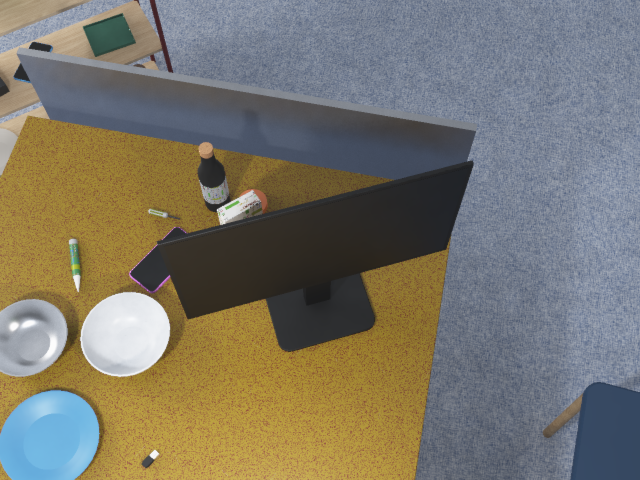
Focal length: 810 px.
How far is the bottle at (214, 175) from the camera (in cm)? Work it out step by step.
Physical size ≈ 5.7 cm
Opposite edges: (199, 179), (224, 173)
Size in the image = √((224 - 199)² + (179 - 173)²) = 26 px
Distance from the camera = focal length · physical size / size in the image = 810 · 5.7 / 26 = 177.6 cm
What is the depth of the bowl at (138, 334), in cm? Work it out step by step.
Physical size ≈ 18.4 cm
Opposite edges: (81, 334), (169, 334)
Size in the image = 169 - 81 = 88 px
Distance from the camera = focal length · physical size / size in the image = 810 · 18.4 / 88 = 169.4 cm
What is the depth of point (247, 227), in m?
1.374
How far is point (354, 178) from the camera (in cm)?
195.4
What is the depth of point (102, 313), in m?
1.756
